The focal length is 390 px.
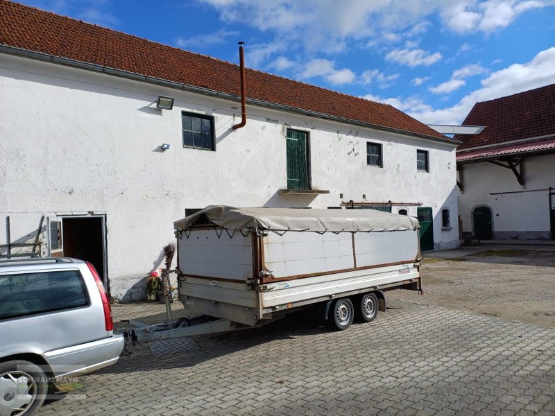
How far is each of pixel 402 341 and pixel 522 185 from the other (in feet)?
71.0

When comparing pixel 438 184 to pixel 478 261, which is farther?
pixel 438 184

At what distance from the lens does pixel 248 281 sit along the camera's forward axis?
19.1 feet

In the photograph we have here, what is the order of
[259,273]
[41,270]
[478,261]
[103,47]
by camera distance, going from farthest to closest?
[478,261], [103,47], [259,273], [41,270]

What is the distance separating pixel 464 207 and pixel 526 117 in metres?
6.75

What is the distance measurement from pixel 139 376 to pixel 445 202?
19.9 meters

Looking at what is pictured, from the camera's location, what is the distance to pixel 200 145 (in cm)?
1230

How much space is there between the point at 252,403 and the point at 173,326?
2.26 meters

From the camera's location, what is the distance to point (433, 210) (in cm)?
2102

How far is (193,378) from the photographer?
5.26 metres

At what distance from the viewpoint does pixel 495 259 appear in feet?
57.0

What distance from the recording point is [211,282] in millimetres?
6590

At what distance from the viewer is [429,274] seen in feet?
46.0

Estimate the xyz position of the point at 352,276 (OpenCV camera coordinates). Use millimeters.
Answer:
(1387, 1259, 7266)

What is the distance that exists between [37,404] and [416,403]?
160 inches

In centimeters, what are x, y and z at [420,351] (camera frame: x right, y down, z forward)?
(218, 218, 599)

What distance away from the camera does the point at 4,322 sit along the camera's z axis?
4.02 m

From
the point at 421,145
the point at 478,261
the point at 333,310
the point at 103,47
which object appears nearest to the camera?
the point at 333,310

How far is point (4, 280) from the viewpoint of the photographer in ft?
14.0

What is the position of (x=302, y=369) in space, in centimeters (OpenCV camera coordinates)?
(34, 222, 541)

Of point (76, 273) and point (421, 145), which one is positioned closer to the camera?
point (76, 273)

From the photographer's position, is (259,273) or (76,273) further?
(259,273)

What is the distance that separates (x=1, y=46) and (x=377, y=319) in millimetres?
10003
